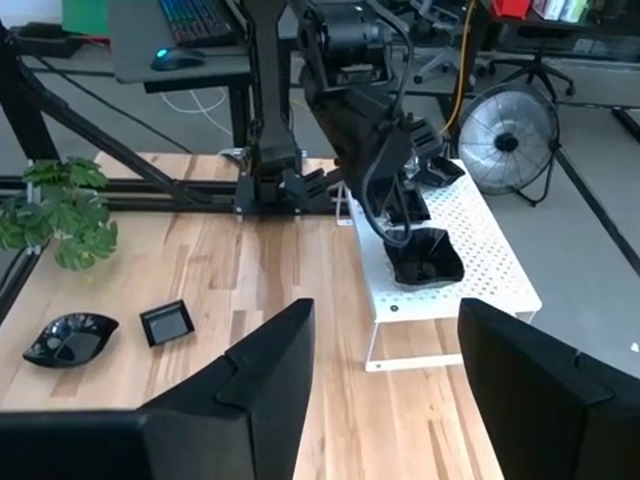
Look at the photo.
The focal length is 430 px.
I'd like the distance from the camera to the wavy plate seen at (424, 260). In meters, please.
0.56 meters
In this picture, how far from the camera is the spot at (619, 336), in meters?
1.68 meters
Where along the depth axis is the spot at (331, 200), counting from the camera, in meters?
0.85 meters
What's the camera's distance to the spot at (458, 136), in meters?
2.03 meters
Let me check the distance from the spot at (199, 140) to the spot at (342, 206). In meters, please.
1.90 meters
Estimate the distance between the camera and the spot at (587, 115). In meters, please.
3.04 meters
Distance of the spot at (619, 336) relative to the wavy plate seen at (424, 260), in meters?
1.61 meters
Which of the spot at (146, 303) and the spot at (199, 140) is at the greater distance from the camera?
The spot at (199, 140)
